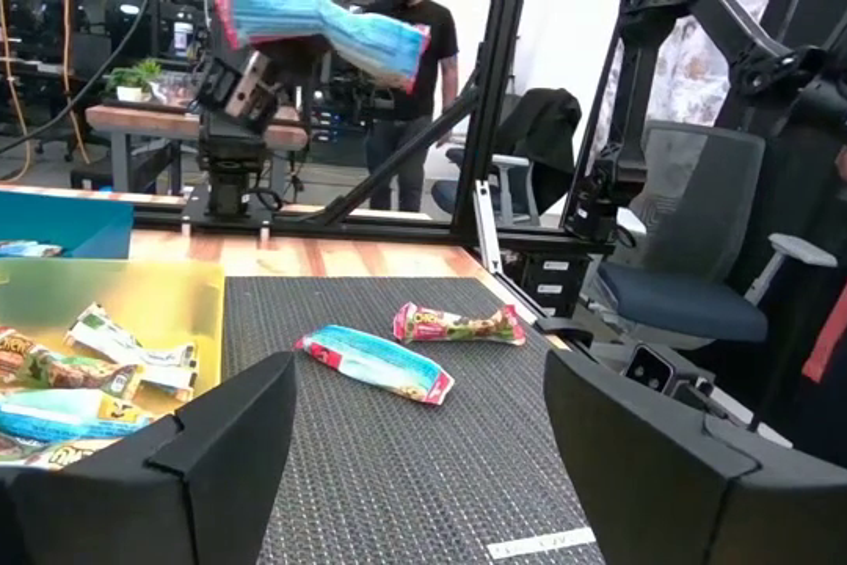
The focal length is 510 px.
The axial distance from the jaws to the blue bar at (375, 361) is eleven inches.
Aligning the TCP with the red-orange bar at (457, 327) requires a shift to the right.
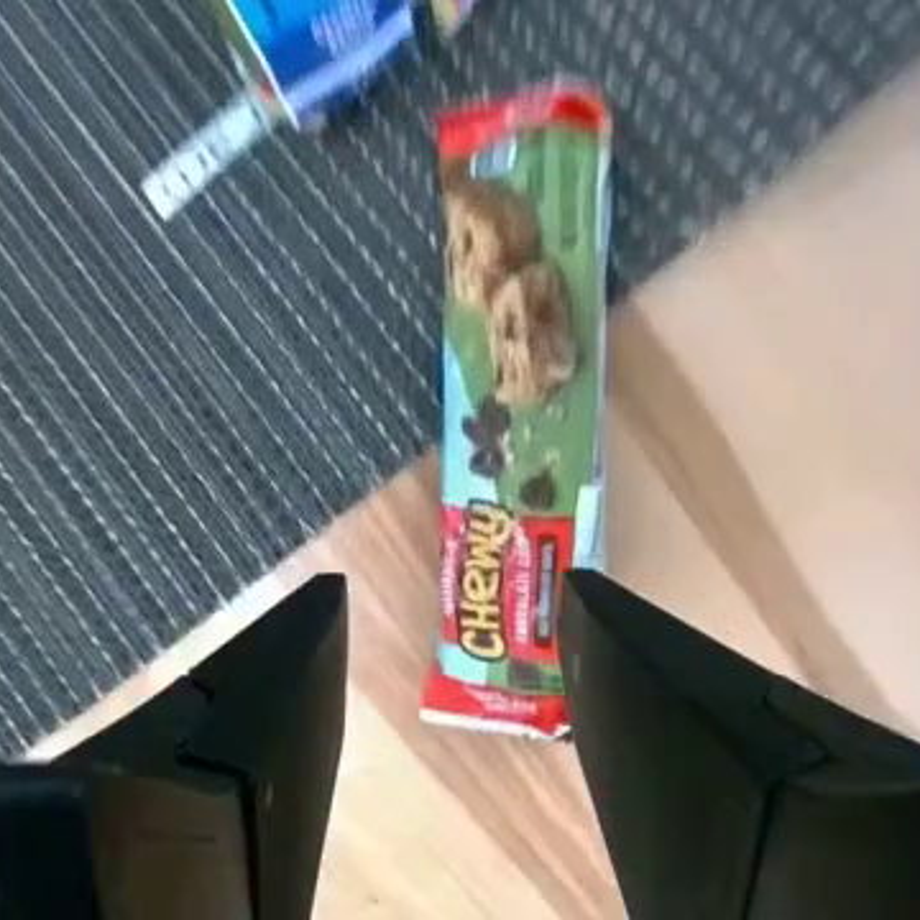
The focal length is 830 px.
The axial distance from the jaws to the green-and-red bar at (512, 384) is three inches.
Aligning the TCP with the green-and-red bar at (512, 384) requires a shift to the right.
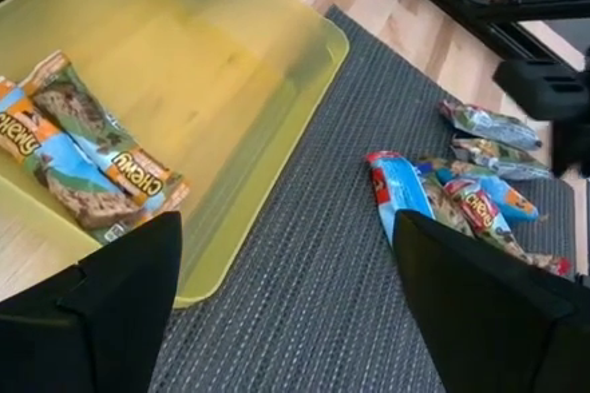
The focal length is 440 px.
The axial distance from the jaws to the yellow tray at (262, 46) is twelve inches.
